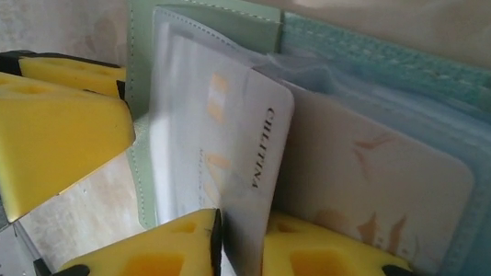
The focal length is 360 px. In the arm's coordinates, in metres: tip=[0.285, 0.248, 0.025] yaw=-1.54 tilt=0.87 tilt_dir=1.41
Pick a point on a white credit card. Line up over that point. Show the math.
White credit card: at (248, 143)
Spot straight below the gripper: (237, 227)
Offset right in the picture ≈ 0.006 m
Offset up in the picture ≈ 0.027 m
Picture right, in the arm's axes = (cos(yaw), sin(yaw)) = (cos(-1.54), sin(-1.54)) = (0.031, -1.000)
Picture up, in the arm's axes = (-sin(yaw), cos(yaw)) = (1.000, 0.031)
Move = offset right * picture right + offset up * picture up = 0.006 * (0.031, -1.000) + 0.027 * (1.000, 0.031) = (0.027, -0.005) m
New position = tip + move = (0.285, 0.248) + (0.027, -0.005) = (0.312, 0.243) m
Distance to move = sqrt(0.027^2 + (-0.005)^2) = 0.027 m
Lined up already (within 0.02 m)? 0.027 >= 0.02, so no
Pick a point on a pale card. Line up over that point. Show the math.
Pale card: at (382, 179)
Spot straight below the gripper: (237, 227)
Offset right in the picture ≈ 0.033 m
Offset up in the picture ≈ 0.027 m
Picture right, in the arm's axes = (cos(yaw), sin(yaw)) = (cos(-1.54), sin(-1.54)) = (0.031, -1.000)
Picture up, in the arm's axes = (-sin(yaw), cos(yaw)) = (1.000, 0.031)
Move = offset right * picture right + offset up * picture up = 0.033 * (0.031, -1.000) + 0.027 * (1.000, 0.031) = (0.028, -0.032) m
New position = tip + move = (0.285, 0.248) + (0.028, -0.032) = (0.313, 0.216) m
Distance to move = sqrt(0.028^2 + (-0.032)^2) = 0.043 m
Lined up already (within 0.02 m)? 0.043 >= 0.02, so no
